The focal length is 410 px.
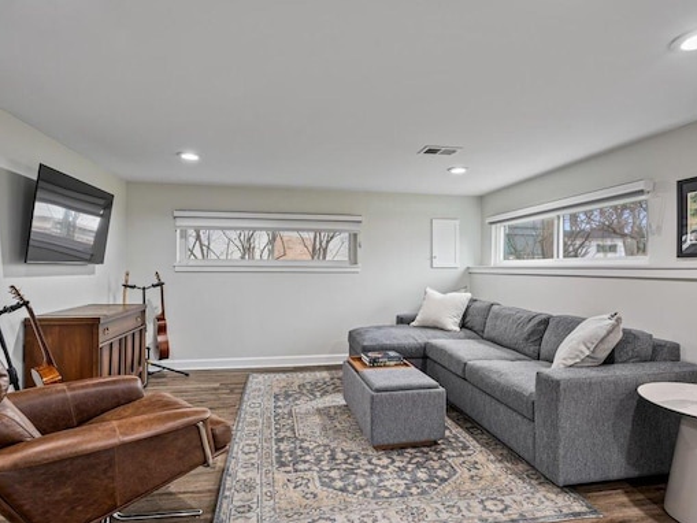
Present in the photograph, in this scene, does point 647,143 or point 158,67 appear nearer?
point 158,67

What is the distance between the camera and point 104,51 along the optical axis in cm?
191

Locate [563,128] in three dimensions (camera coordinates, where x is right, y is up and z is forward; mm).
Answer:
(1477, 916, 2854)

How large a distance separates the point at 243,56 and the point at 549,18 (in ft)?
4.31

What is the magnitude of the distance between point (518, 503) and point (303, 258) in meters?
3.65

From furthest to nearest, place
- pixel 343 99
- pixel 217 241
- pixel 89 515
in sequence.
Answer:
pixel 217 241, pixel 343 99, pixel 89 515

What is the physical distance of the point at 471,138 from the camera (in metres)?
3.10

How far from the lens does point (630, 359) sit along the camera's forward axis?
2589 millimetres

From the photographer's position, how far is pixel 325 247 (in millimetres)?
5268

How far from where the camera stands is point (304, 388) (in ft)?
13.2

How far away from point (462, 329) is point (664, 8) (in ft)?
11.5

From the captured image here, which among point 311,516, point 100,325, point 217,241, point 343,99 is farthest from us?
point 217,241

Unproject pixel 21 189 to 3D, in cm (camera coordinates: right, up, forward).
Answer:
(-221, 48, 282)

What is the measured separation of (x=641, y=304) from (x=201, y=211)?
4.30 meters

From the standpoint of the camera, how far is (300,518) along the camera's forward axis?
1972 mm

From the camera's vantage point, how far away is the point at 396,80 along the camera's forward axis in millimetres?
2167

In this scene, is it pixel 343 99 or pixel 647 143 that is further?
pixel 647 143

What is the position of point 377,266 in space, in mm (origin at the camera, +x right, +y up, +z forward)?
(364, -63, 5240)

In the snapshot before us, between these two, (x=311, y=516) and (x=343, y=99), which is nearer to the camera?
(x=311, y=516)

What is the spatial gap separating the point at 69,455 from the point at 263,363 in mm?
3483

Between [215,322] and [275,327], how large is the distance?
70 cm

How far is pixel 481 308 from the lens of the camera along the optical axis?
14.6 ft

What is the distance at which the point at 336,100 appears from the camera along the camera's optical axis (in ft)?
7.97
